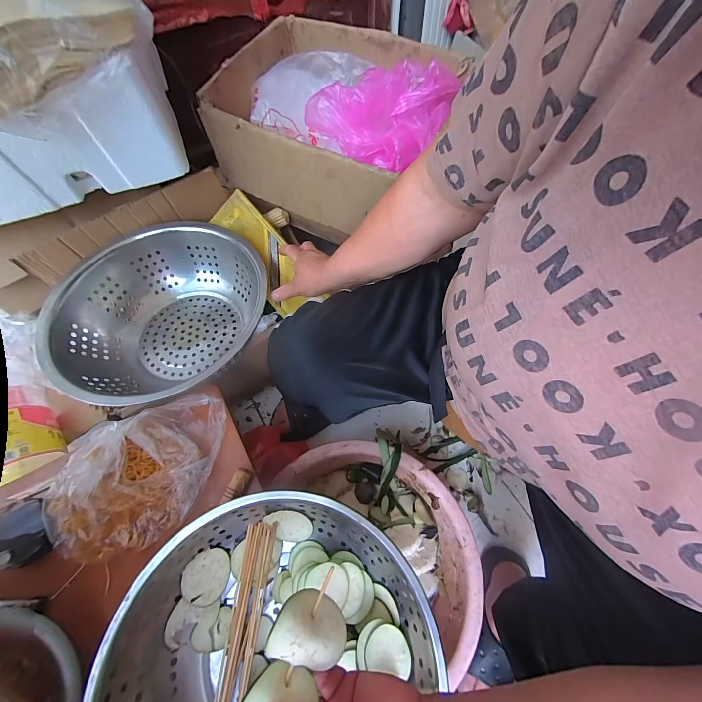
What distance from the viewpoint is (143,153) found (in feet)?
1.494

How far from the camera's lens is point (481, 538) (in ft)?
2.078

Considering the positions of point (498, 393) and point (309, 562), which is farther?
point (309, 562)

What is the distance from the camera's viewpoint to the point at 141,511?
409 mm

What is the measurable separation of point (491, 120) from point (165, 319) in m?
0.637

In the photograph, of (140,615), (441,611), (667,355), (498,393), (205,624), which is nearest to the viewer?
(667,355)

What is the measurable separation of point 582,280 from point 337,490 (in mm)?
583

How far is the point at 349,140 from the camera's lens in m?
0.540

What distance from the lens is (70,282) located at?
1.712ft

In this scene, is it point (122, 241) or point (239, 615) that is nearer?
point (239, 615)

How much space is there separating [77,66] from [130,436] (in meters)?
0.449

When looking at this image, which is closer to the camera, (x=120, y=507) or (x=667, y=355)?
(x=667, y=355)

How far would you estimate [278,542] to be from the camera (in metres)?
0.415

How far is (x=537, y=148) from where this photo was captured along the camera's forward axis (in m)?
0.168

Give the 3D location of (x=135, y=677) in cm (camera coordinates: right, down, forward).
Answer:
(-22.8, 34.5, 32.4)

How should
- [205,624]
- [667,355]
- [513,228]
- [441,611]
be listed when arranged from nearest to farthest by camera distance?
1. [667,355]
2. [513,228]
3. [205,624]
4. [441,611]

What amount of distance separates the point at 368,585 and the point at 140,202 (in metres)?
0.712

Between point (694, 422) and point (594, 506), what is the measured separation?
81mm

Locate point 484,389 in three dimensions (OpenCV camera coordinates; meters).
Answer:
(0.095, 0.027, 0.217)

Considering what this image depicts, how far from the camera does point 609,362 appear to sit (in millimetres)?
155

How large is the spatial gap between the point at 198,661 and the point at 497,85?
622mm

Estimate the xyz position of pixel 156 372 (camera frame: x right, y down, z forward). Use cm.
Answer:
(-36.1, 4.0, 56.8)

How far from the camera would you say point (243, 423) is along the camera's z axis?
0.751 m
